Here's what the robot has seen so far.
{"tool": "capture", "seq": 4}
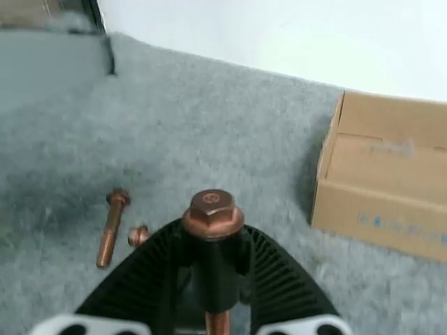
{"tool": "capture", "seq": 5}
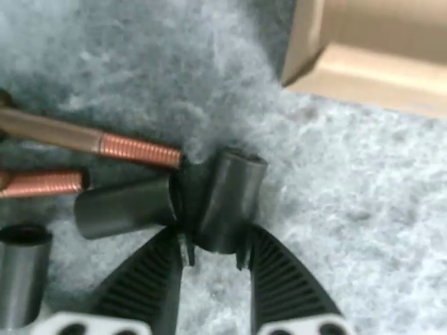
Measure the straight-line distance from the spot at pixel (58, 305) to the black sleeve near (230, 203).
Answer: 3 inches.
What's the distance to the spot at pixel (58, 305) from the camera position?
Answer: 5 inches.
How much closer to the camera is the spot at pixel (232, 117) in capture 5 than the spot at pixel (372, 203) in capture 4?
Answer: 4 inches.
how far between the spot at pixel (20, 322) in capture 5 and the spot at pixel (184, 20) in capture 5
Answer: 5 inches.
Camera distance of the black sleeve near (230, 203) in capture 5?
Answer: 4 inches.
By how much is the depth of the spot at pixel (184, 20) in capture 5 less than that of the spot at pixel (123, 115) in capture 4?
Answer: 13 inches.
